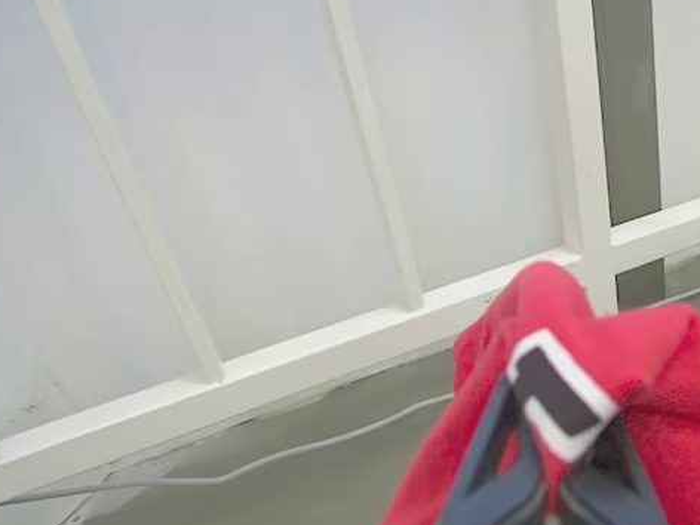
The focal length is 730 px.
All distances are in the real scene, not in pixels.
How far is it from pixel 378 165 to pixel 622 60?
419 millimetres

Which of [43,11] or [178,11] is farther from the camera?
[178,11]

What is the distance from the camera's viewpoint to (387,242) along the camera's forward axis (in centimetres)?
69.5

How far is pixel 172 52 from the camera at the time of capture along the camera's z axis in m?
0.836

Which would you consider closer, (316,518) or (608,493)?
(608,493)

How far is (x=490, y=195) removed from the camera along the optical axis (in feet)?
3.195

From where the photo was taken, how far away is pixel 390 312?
728 millimetres

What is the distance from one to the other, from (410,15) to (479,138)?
172 mm

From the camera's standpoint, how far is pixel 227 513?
0.807 metres

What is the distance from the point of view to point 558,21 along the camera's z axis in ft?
2.106

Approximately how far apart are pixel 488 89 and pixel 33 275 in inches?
22.28

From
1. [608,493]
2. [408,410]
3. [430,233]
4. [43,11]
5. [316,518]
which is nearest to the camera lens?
[608,493]

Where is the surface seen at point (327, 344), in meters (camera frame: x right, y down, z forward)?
(-0.021, 0.078, 0.708)

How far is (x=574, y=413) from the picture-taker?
0.253 feet

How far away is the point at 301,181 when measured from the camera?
915mm

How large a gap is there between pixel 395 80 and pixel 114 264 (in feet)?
1.262

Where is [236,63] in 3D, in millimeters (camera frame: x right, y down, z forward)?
(-116, -214, 853)

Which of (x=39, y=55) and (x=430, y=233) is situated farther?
(x=430, y=233)

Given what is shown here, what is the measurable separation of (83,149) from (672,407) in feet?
2.746

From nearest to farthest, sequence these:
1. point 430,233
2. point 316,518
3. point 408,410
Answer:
1. point 316,518
2. point 408,410
3. point 430,233

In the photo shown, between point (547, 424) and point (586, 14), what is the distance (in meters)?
0.651

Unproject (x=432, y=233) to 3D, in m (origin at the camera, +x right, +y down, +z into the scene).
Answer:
(0.109, -0.040, 0.972)

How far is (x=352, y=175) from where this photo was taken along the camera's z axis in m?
0.916
